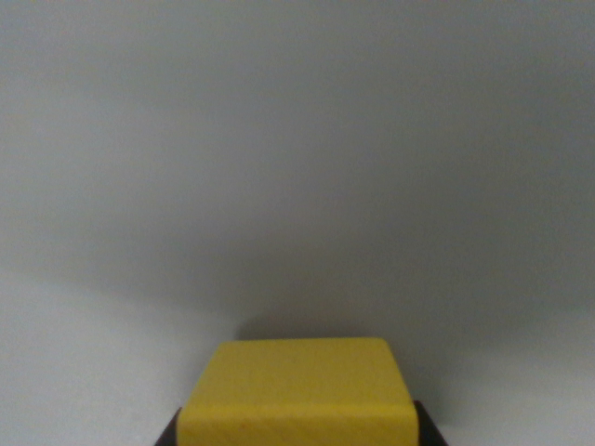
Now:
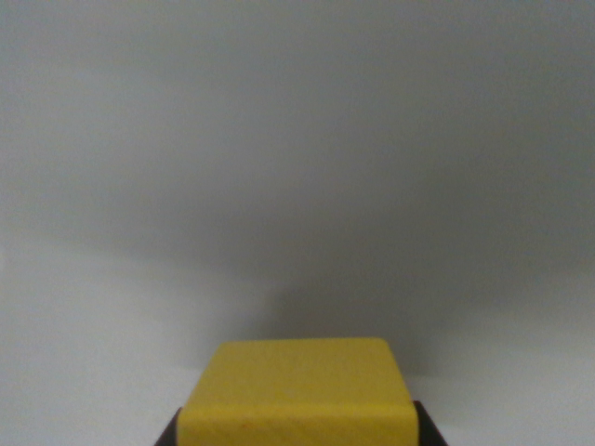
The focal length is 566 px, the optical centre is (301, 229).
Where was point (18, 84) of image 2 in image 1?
out of view
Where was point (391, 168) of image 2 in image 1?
[396, 142]
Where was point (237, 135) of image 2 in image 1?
[225, 105]
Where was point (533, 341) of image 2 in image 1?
[551, 333]
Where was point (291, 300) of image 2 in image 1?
[285, 288]
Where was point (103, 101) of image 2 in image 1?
[77, 68]
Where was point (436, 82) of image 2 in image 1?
[445, 45]
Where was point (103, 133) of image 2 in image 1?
[77, 103]
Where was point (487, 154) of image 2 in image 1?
[502, 126]
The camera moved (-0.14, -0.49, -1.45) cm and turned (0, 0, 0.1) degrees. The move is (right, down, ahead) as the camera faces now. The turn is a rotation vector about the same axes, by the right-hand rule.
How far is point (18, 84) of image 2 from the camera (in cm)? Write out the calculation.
Match in image 1: out of view, so can't triangulate
Depth ~ 15.5 cm
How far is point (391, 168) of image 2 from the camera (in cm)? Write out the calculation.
Match in image 1: (396, 142)
Lens distortion: small
Without the rotation = (396, 142) rotated by (0, 0, -0.1) degrees = (396, 142)
Parallax in y = 142 - 168 = -26 px
Pixels from centre = 142 - 229 = -87 px
Depth = (focal length * move down - pixels from centre * move ahead) / parallax = (566 * (-0.49) - (-87) * (-1.45)) / (-26) = (-277.34 - 126.15) / (-26) = -403.49 / (-26) = 15.5 cm
